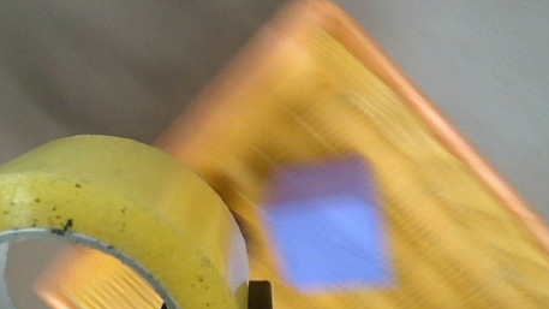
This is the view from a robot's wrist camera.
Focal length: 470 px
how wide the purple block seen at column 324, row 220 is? 6.5 cm
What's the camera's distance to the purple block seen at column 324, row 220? 27.2 cm
